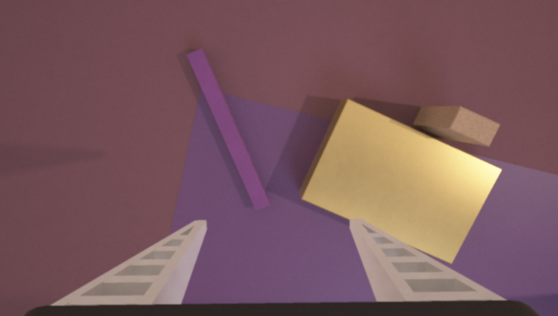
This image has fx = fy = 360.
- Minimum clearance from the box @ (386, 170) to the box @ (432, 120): 0.6 cm
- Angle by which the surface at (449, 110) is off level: 90 deg
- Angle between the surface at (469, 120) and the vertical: 90 deg
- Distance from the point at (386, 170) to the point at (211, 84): 15.3 cm
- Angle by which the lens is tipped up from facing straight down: 8 deg
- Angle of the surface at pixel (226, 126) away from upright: 90 deg
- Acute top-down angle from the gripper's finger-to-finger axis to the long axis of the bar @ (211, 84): 68 deg
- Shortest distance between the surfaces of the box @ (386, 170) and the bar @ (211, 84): 2.6 cm
